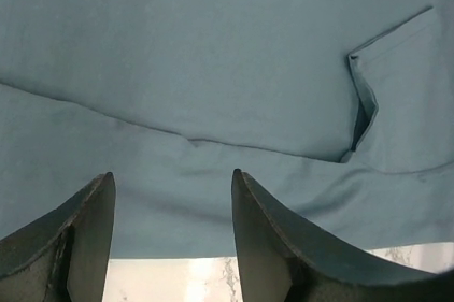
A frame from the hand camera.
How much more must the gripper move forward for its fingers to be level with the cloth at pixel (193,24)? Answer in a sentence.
The gripper's remaining advance to be level with the cloth is 218 millimetres.

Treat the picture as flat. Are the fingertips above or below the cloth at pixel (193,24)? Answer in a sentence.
In the picture, the fingertips are below the cloth at pixel (193,24).

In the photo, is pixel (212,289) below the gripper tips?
Yes.

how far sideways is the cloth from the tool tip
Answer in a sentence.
Measured left/right from the fingertips, the cloth sits 17 millimetres right.

